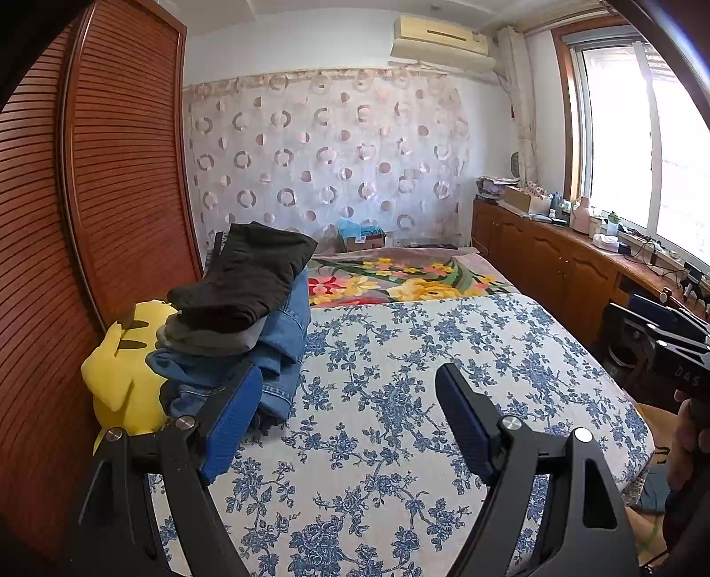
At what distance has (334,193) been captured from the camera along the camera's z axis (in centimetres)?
203.1

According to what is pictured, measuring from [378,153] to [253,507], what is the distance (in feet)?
7.176

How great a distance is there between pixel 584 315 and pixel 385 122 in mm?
1896

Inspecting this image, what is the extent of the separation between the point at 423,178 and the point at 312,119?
986mm

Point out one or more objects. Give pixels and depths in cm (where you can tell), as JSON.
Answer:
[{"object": "yellow plush toy", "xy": [120, 368], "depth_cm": 44.4}, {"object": "slatted wooden wardrobe", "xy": [112, 177]}, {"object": "blue-and-white floral bedspread", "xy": [399, 377], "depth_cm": 36.1}]

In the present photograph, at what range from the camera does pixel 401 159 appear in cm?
193.4

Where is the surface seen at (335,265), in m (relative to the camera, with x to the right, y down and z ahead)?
(-0.067, -0.170, 1.403)

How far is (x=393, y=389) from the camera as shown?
340mm

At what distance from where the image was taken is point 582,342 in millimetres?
1098

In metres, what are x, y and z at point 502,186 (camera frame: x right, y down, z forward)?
(1.207, -0.877, 1.777)

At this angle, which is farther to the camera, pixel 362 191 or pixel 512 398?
pixel 362 191

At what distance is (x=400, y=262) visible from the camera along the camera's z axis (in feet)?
4.669

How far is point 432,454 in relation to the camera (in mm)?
251

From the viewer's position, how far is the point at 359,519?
0.192 meters

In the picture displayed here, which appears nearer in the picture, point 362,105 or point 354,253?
point 354,253

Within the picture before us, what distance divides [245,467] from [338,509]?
0.109 m

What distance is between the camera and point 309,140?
5.962 ft

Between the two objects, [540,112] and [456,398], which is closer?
[456,398]
